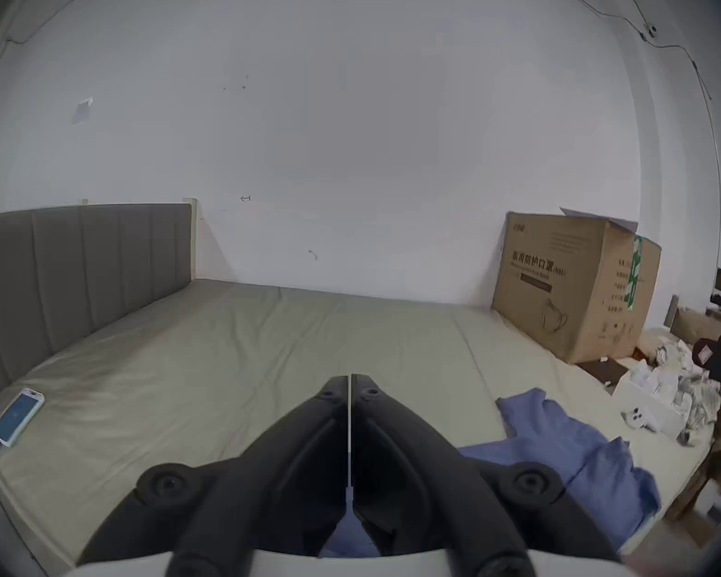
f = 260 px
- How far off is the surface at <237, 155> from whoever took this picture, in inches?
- 39.2 in.
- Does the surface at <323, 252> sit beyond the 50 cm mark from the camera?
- Yes.
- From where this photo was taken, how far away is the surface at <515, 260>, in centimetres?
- 109.9 cm.
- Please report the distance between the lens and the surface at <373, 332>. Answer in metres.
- 0.825 m.
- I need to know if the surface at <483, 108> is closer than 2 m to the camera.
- Yes.
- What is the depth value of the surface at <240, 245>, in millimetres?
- 1113 mm.
